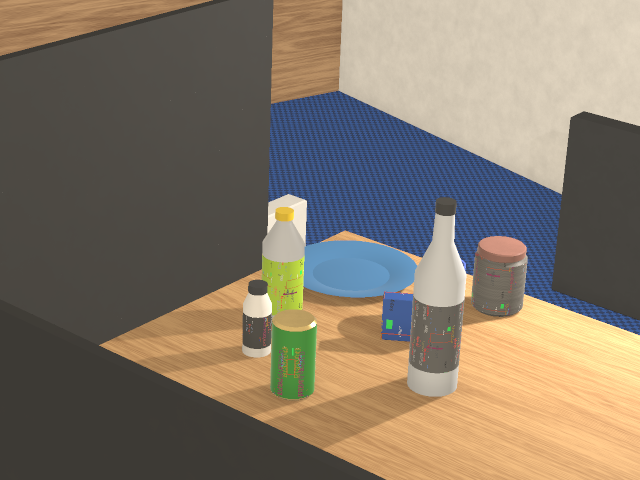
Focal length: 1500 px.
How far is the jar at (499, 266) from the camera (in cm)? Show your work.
Physical size: about 13.4 cm
Endpoints: (495, 316), (503, 236)
Apparent size = sqrt((503 - 495)^2 + (316 - 236)^2) = 80 px
Depth = focal length * physical size / apparent size = 1500 * 13.4 / 80 = 251.2 cm
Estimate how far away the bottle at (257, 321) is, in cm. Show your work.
Physical size: about 12.2 cm
Endpoints: (257, 280), (257, 356)
Apparent size = 356 - 280 = 76 px
Depth = focal length * physical size / apparent size = 1500 * 12.2 / 76 = 240.8 cm
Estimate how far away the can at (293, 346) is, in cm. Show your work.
Physical size: about 13.4 cm
Endpoints: (291, 400), (295, 309)
Apparent size = sqrt((295 - 291)^2 + (400 - 309)^2) = 91 px
Depth = focal length * physical size / apparent size = 1500 * 13.4 / 91 = 220.9 cm
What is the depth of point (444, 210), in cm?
214.0
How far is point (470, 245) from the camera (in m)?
5.03
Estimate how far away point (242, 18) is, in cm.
270.0
